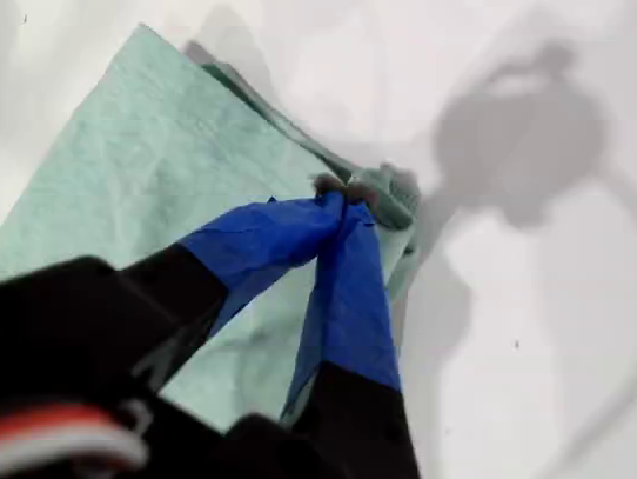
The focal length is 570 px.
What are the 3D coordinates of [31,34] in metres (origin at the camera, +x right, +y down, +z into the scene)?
(-0.174, -0.124, 0.354)

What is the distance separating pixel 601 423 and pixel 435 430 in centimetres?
6.4

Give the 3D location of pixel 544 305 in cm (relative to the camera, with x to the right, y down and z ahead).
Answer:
(9.2, 2.7, 23.3)

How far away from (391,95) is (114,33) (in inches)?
6.71

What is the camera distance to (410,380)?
0.824 feet

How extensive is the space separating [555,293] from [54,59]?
11.97 inches

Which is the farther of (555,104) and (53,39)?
(53,39)

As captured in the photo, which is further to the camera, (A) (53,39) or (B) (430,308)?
(A) (53,39)

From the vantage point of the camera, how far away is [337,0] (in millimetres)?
279

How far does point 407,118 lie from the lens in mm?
261

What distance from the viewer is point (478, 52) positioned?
25.2 centimetres

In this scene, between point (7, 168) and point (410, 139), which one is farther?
point (7, 168)

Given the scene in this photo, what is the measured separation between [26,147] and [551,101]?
11.50 inches

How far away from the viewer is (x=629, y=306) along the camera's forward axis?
0.222 metres

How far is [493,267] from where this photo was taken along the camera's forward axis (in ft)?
0.793

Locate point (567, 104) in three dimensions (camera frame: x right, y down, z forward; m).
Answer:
(0.102, -0.056, 0.236)

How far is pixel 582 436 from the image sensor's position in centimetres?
22.5

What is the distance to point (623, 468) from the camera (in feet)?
0.718

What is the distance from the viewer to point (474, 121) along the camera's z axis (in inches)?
9.84

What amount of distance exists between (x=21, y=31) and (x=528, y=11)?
11.61 inches
